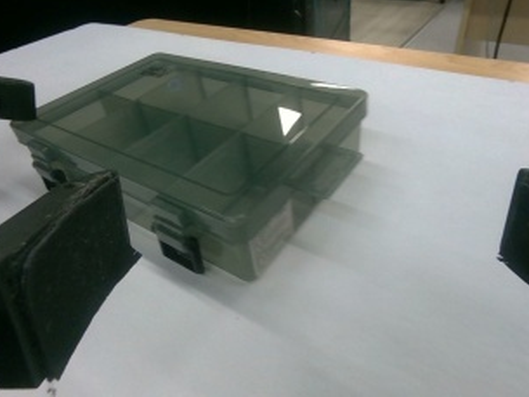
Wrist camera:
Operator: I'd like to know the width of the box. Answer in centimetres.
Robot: 20.9
